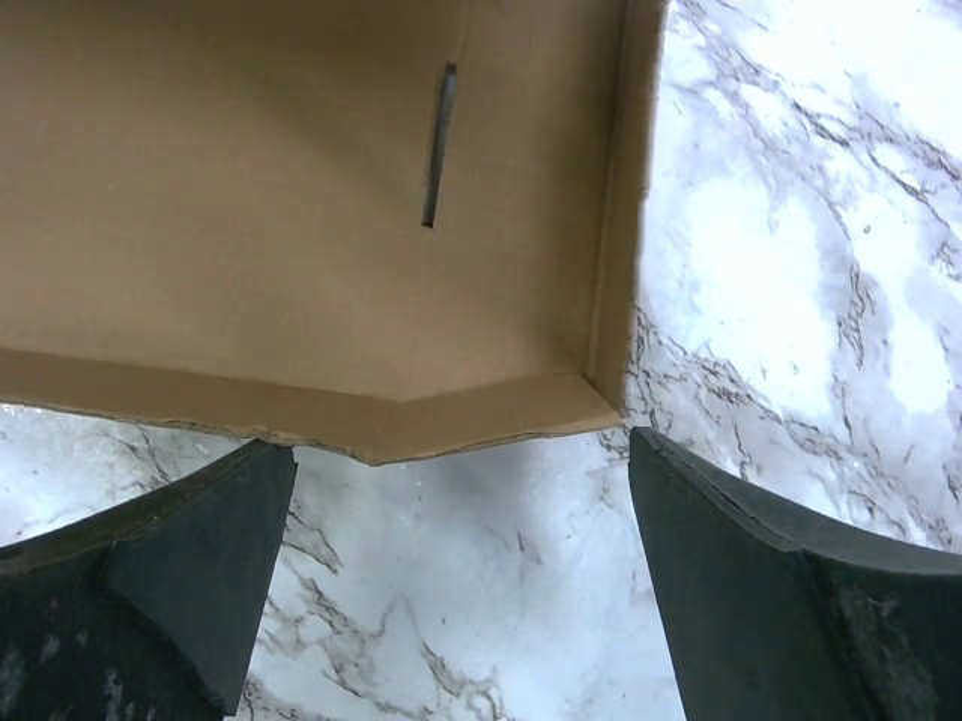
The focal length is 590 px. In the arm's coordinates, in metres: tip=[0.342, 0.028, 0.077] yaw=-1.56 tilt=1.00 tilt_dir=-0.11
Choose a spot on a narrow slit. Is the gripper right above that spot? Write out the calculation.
Narrow slit: pixel (448, 81)
Spot straight below the gripper: (449, 441)
Error right in the picture ≈ 0.002 m
Error up in the picture ≈ 0.130 m
Picture right, in the arm's axes = (cos(yaw), sin(yaw)) = (cos(-1.56), sin(-1.56)) = (0.011, -1.000)
Picture up, in the arm's axes = (-sin(yaw), cos(yaw)) = (1.000, 0.011)
Move = error right · picture right + error up · picture up = 0.002 · (0.011, -1.000) + 0.130 · (1.000, 0.011) = (0.130, -0.001) m
New position = tip + move = (0.342, 0.028) + (0.130, -0.001) = (0.472, 0.027) m
Distance to move = √(0.130² + (-0.001)²) = 0.130 m
Lined up (within 0.02 m)? 0.130 ≥ 0.02, so no
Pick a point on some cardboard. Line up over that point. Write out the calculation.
Cardboard: pixel (226, 266)
Spot straight below the gripper: (449, 441)
Error right in the picture ≈ -0.071 m
Error up in the picture ≈ 0.058 m
Picture right, in the arm's axes = (cos(yaw), sin(yaw)) = (cos(-1.56), sin(-1.56)) = (0.011, -1.000)
Picture up, in the arm's axes = (-sin(yaw), cos(yaw)) = (1.000, 0.011)
Move = error right · picture right + error up · picture up = -0.071 · (0.011, -1.000) + 0.058 · (1.000, 0.011) = (0.057, 0.072) m
New position = tip + move = (0.342, 0.028) + (0.057, 0.072) = (0.399, 0.100) m
Distance to move = √(0.057² + 0.072²) = 0.092 m
Lined up before the move (within 0.02 m)? 0.092 ≥ 0.02, so no
